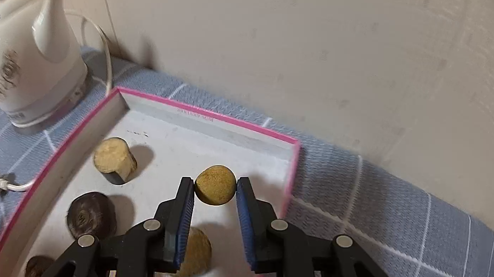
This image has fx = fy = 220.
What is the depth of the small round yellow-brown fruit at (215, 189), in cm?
13.2
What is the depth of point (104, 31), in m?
0.310
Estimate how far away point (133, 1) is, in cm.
23.3
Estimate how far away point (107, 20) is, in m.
0.287
